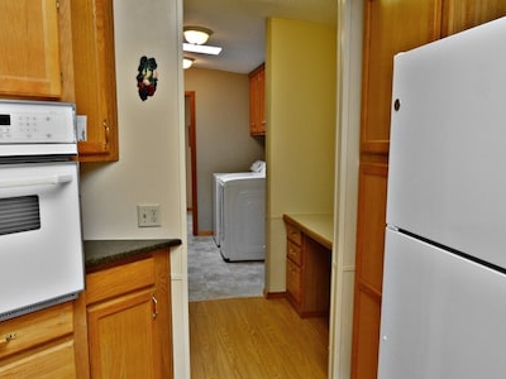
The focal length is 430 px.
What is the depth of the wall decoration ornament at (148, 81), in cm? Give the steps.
Opposite edges: (145, 55), (145, 101)
Actual size ≈ 21.6 cm
Size in pixels = 101 - 55 = 46 px
Depth = focal length * actual size / size in pixels = 430 * 21.6 / 46 = 201.9 cm
